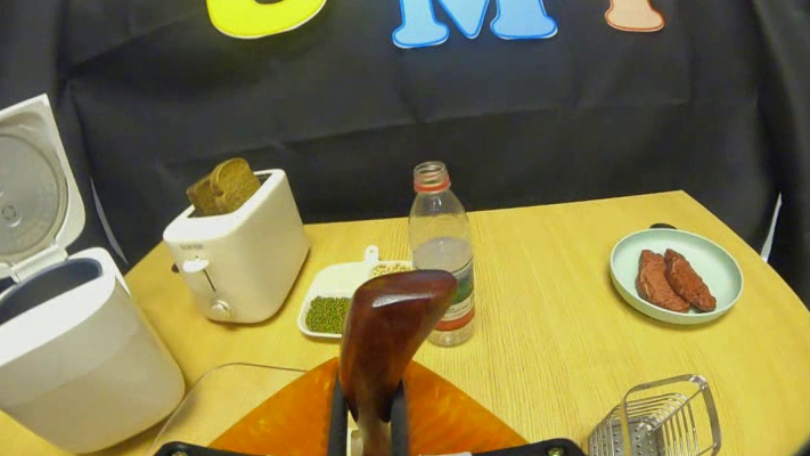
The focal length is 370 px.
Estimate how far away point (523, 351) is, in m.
0.345
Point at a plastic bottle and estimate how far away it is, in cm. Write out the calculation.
Location: (442, 257)
Edge pixels: (412, 255), (472, 249)
Apparent span = sqrt((472 - 412)^2 + (255 - 249)^2) = 60 px
Physical span: about 5.7 cm
Depth = focal length * physical span / apparent span = 370 * 5.7 / 60 = 35.1 cm
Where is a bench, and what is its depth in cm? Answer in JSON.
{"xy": [543, 358], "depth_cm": 32.7}
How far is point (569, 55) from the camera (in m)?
0.629
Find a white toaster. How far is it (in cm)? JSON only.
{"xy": [238, 257], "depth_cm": 42.7}
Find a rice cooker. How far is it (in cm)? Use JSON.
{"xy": [70, 348], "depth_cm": 20.2}
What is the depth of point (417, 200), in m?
0.329
